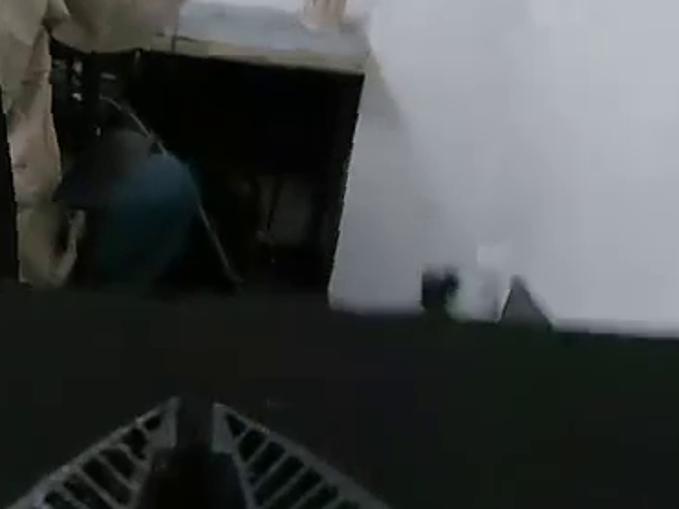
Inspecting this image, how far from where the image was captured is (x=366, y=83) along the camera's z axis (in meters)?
1.97

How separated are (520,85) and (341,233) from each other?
0.68 metres

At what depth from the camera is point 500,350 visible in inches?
18.46

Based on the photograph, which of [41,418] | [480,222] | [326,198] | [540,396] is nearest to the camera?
[41,418]

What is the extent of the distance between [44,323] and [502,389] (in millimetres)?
240

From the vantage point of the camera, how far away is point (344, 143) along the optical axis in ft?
6.79

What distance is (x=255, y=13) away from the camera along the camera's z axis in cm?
205.7

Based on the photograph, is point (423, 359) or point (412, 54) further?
point (412, 54)

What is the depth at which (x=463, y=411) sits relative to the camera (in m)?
0.41

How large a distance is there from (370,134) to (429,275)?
36.8 centimetres

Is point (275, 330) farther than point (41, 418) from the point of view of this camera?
Yes

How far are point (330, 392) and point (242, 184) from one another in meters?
1.81

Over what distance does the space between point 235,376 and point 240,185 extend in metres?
1.81

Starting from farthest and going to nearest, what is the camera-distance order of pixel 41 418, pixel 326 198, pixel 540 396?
pixel 326 198, pixel 540 396, pixel 41 418

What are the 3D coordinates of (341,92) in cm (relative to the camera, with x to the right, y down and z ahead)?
(0.3, -39.5, 204.9)

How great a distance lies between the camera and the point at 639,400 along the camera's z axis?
0.45 m

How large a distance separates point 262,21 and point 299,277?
2.204 feet

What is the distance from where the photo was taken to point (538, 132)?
5.017ft

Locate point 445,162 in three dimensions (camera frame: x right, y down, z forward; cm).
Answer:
(23.6, -20.7, 190.4)

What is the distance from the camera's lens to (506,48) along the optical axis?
5.507 feet

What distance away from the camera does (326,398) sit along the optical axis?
401 millimetres

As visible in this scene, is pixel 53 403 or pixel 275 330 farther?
pixel 275 330

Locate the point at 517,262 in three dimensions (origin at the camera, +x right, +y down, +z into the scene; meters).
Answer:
(0.346, 0.017, 1.679)
